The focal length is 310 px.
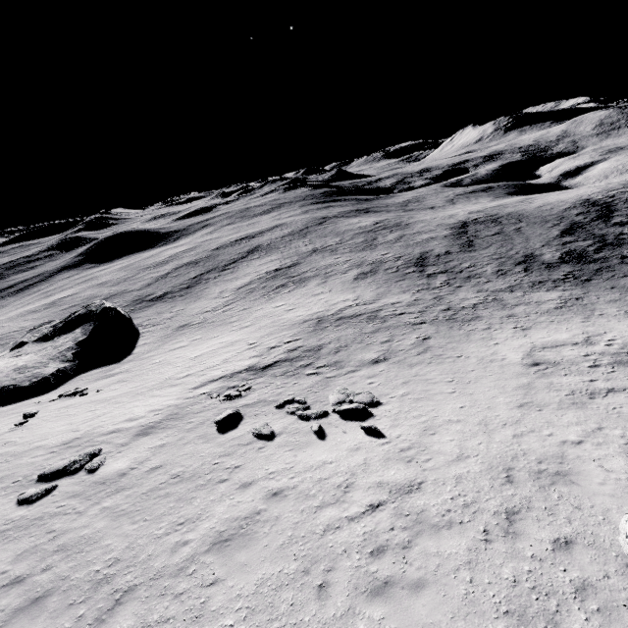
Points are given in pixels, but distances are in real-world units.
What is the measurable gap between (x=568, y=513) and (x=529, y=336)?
48.4 feet

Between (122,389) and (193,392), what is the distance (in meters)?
7.38

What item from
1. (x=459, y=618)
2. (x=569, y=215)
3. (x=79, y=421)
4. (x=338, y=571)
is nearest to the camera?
(x=459, y=618)

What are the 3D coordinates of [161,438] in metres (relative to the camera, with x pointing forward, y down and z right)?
(13.94, 5.51, -6.77)

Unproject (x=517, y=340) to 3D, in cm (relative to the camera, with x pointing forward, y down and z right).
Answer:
(1922, 165, 1246)

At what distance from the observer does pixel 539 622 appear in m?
5.59

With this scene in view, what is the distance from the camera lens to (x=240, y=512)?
29.5 ft

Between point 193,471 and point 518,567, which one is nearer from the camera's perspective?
point 518,567

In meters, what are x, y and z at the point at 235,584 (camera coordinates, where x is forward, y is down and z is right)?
(7.02, 6.04, -1.77)

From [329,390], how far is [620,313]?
874 inches

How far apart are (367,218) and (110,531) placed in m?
79.6

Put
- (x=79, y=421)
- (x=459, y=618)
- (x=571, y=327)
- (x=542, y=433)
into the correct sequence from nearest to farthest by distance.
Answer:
(x=459, y=618)
(x=542, y=433)
(x=79, y=421)
(x=571, y=327)

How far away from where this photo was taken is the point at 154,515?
940 centimetres

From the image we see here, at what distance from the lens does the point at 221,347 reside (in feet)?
87.4

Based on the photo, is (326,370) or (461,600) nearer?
(461,600)

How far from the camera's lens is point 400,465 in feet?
32.7

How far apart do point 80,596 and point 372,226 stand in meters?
66.0

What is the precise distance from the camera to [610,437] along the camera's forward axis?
10.1 meters

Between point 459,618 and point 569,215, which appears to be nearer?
point 459,618

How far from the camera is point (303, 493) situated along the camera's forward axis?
9359 millimetres

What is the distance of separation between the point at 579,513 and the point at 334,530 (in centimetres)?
589

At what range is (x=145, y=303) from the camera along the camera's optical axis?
2218 inches

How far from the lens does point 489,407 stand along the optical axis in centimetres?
1270
